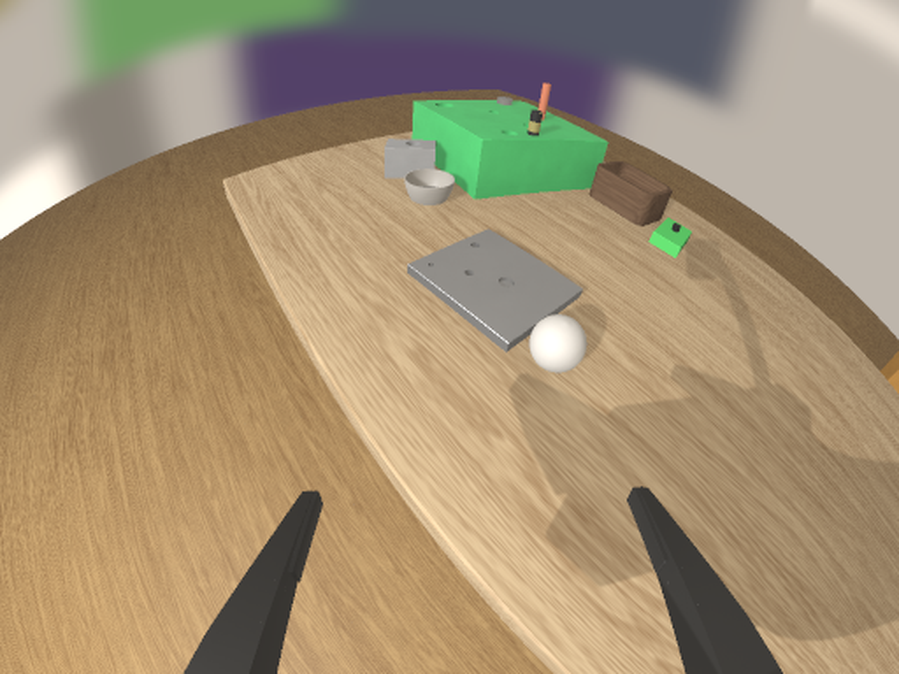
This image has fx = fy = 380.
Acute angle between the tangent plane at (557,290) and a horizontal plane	0°
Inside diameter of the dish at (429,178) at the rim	5.5cm
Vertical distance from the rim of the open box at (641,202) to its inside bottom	4.1cm
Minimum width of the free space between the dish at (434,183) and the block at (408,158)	2.4cm
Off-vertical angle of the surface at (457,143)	0°
